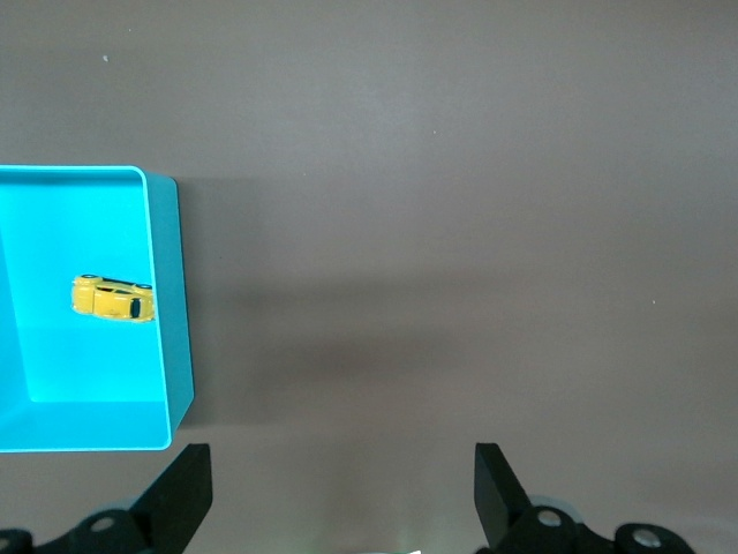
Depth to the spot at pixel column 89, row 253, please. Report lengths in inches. 22.3in
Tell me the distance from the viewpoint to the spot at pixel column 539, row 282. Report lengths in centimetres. 58.8cm
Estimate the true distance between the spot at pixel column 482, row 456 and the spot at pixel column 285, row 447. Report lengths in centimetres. 55.1cm
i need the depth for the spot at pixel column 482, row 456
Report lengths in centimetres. 14.0cm
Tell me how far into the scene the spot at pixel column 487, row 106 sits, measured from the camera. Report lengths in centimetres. 53.6cm
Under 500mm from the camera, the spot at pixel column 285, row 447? nope
